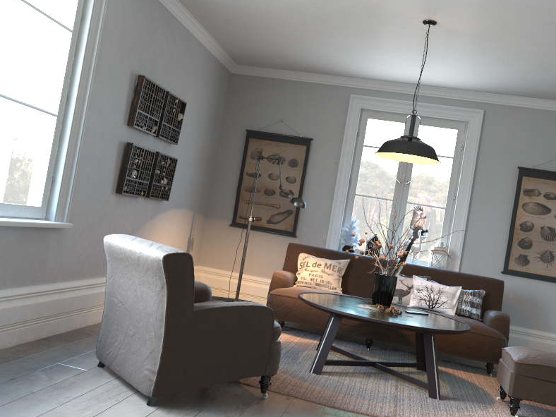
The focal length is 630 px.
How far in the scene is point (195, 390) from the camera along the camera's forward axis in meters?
3.56

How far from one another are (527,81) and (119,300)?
4.48 metres

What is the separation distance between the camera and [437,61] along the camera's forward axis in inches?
230

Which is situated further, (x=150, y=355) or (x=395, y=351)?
(x=395, y=351)

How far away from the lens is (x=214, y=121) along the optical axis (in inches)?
276

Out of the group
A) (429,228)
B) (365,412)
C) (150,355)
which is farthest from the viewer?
(429,228)

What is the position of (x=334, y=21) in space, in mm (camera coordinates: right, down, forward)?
(472, -1556, 5189)

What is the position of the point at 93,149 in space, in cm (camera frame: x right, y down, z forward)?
(-133, -42, 446)

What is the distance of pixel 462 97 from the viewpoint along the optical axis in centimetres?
680

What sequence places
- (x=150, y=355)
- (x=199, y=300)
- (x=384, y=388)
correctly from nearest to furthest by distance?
(x=150, y=355) < (x=199, y=300) < (x=384, y=388)

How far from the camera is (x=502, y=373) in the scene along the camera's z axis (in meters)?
4.43

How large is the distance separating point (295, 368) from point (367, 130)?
3.38 m

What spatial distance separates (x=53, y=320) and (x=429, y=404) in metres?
2.56

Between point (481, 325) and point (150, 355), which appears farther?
point (481, 325)

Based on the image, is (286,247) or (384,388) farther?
(286,247)

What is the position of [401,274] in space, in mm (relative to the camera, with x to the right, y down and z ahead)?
(1193, 639, 6085)

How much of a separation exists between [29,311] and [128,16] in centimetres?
226

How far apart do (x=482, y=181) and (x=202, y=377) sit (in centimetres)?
447

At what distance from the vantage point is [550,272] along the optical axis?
6.54 m

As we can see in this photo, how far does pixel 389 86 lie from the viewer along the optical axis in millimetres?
6946

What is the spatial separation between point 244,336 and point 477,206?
411cm

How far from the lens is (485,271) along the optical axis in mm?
6691

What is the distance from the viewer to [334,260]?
6.38 meters
